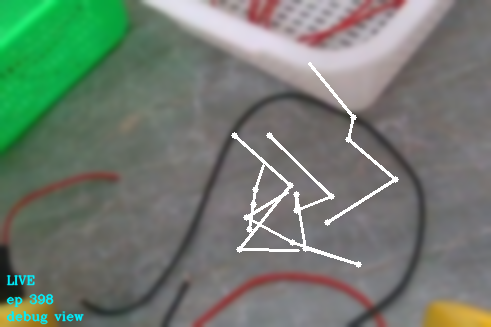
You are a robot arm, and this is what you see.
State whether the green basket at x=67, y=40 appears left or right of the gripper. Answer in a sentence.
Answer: The lateral correction needed for the green basket at x=67, y=40 is to the left.
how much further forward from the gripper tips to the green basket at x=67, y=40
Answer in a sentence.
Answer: The gripper's remaining advance to be level with the green basket at x=67, y=40 is 33.5 centimetres.
